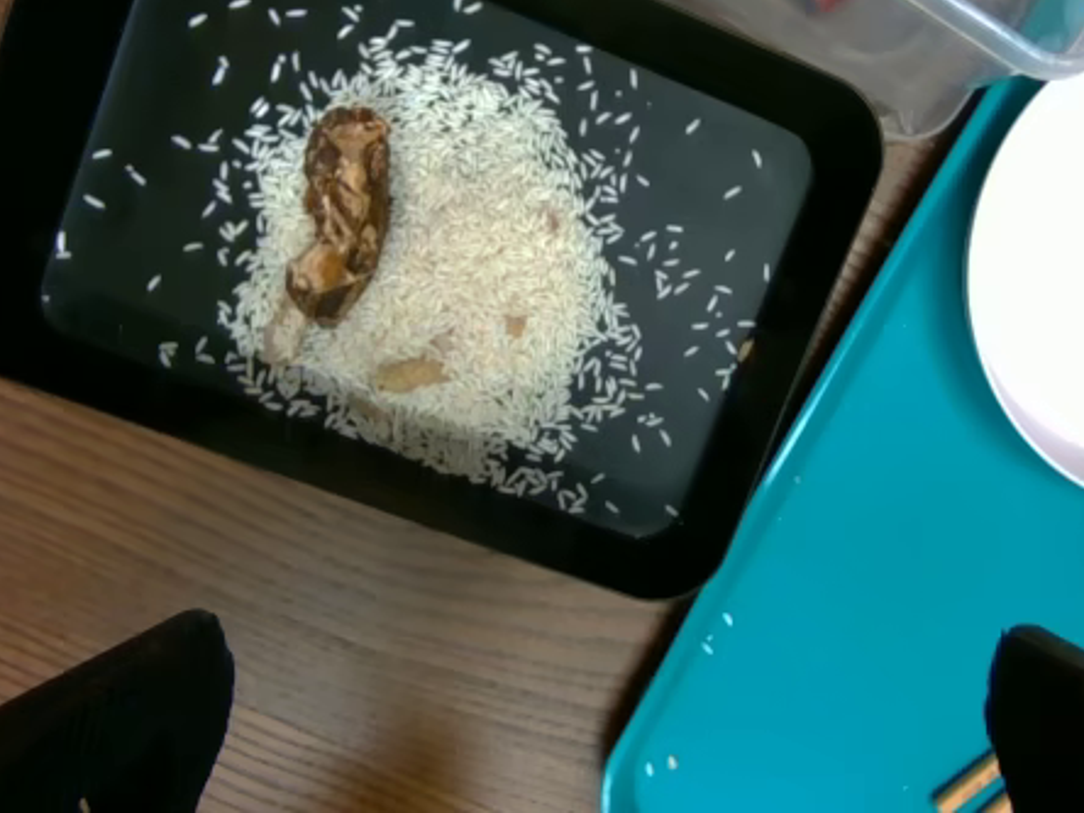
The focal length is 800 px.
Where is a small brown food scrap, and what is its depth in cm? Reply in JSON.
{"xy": [347, 201], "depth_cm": 26.1}
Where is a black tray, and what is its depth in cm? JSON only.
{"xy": [98, 84], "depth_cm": 27.3}
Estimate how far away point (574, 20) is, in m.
0.278
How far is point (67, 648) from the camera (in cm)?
29.9
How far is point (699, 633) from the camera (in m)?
0.312
